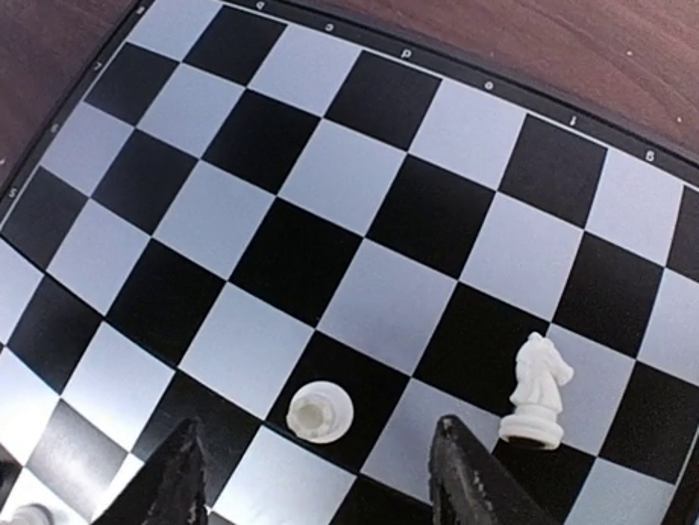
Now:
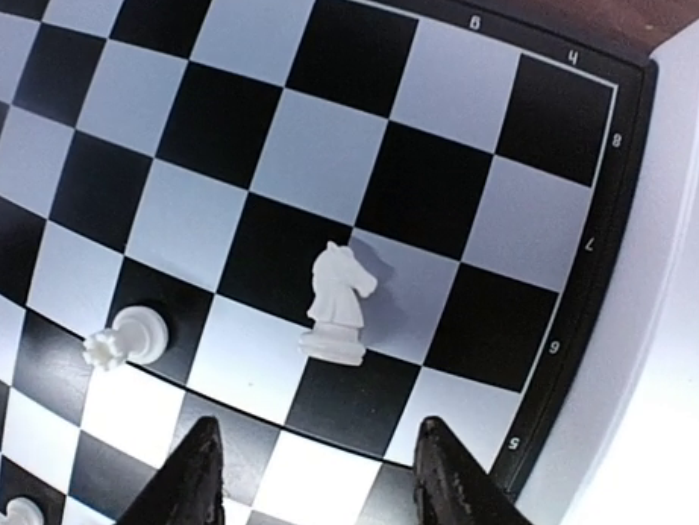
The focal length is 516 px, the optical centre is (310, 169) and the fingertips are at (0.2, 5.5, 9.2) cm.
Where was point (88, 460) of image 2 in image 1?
out of view
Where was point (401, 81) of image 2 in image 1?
[594, 198]
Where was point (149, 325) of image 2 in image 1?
[338, 402]
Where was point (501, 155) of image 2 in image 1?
[669, 268]
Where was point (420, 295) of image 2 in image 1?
[601, 388]
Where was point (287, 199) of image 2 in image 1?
[493, 292]
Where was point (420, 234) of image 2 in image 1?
[604, 332]
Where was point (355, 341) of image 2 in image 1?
[555, 423]
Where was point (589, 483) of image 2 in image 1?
out of view
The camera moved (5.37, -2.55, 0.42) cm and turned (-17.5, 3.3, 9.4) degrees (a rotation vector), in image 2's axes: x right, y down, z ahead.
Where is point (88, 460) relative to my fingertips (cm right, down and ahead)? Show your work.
Match in image 1: out of view, so can't triangulate
Depth ≈ 14.6 cm
Right of the camera ≈ -7.6 cm
Down from the camera ≈ 10.0 cm
From the fingertips = (right, down, depth) - fingertips = (-7.6, 10.0, 14.6) - (0.2, 5.5, 9.2) = (-7.8, 4.5, 5.4) cm
Would closing now pinch that exact spot? no
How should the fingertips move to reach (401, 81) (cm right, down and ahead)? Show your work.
Match in image 1: (594, 198)
Lens distortion: too large to triangulate
Depth ≈ 14.4 cm
Right of the camera = (x - centre x) * depth / focal length = (401 - 310) * 14.4 / 516 = 2.5 cm
Down from the camera = (y - centre y) * depth / focal length = (81 - 169) * 14.4 / 516 = -2.5 cm
From the fingertips = (right, down, depth) - fingertips = (2.5, -2.5, 14.4) - (0.2, 5.5, 9.2) = (2.3, -8.0, 5.2) cm
Would closing now pinch that exact spot? no
